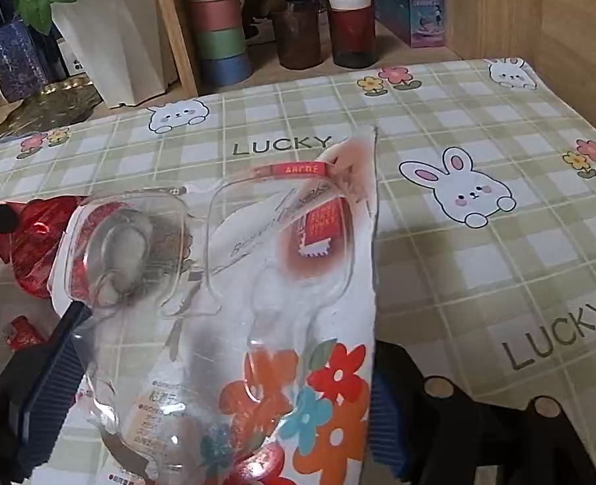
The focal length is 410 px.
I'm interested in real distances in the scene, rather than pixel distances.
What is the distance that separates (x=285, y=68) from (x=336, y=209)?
0.526 m

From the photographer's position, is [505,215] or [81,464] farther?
[505,215]

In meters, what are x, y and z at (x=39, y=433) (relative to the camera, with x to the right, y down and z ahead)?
(-0.050, 0.041, 0.065)

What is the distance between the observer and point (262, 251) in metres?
0.113

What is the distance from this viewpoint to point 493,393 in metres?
0.197

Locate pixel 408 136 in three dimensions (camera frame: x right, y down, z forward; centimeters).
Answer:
(10.9, -9.7, 37.2)

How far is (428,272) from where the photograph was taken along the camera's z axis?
0.852 feet

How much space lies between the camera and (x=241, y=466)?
8.5cm

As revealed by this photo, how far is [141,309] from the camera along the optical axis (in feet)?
0.362

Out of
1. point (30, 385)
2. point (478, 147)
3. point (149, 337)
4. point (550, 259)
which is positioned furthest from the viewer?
point (478, 147)

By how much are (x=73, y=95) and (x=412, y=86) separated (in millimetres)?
560

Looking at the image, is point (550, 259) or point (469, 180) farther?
point (469, 180)

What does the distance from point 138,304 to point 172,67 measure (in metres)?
0.542

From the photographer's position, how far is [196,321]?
0.106 metres

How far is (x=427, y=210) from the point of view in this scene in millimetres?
300

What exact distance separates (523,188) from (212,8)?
0.424 meters

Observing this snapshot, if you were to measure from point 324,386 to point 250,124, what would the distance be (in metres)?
0.361

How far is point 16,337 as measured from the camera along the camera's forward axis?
8.77 inches

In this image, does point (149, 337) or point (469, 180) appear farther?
point (469, 180)

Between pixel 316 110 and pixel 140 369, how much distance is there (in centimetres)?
36.7

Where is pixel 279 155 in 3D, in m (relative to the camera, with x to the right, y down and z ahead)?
(-0.016, -0.079, 0.364)

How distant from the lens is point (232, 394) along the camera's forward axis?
9.4 cm

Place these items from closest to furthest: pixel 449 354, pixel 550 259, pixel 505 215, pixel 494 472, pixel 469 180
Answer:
pixel 494 472, pixel 449 354, pixel 550 259, pixel 505 215, pixel 469 180
